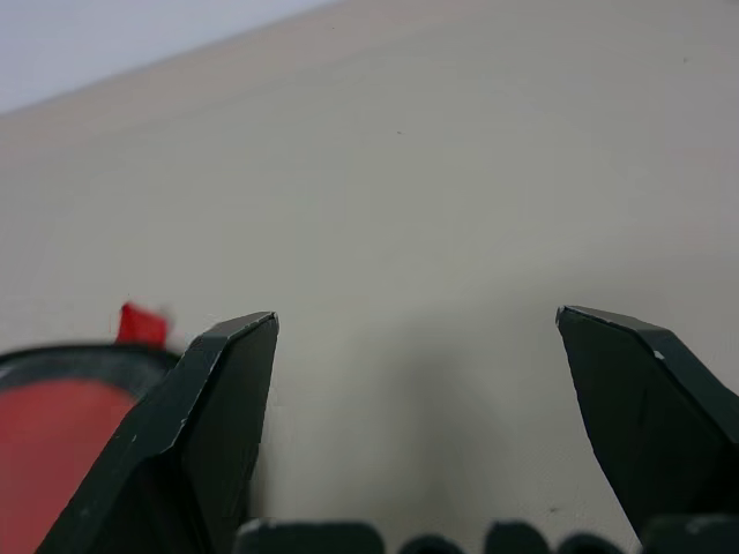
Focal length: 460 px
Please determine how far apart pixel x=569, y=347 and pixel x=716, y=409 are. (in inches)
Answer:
About 1.4 inches.
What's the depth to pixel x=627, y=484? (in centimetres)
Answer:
Maybe 7.6 centimetres.
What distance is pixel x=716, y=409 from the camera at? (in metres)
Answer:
It's about 0.062 metres away.
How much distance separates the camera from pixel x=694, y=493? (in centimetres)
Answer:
Maybe 6.3 centimetres.
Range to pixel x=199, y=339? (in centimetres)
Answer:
Maybe 7.6 centimetres.
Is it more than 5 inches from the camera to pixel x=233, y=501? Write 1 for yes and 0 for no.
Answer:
0
